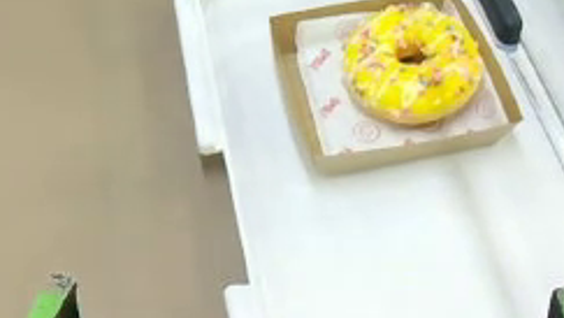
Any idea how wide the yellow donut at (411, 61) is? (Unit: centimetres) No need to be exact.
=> Approximately 9 centimetres.
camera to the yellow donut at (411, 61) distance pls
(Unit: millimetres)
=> Around 571 millimetres.
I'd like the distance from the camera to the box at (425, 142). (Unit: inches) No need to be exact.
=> I'd say 21 inches.
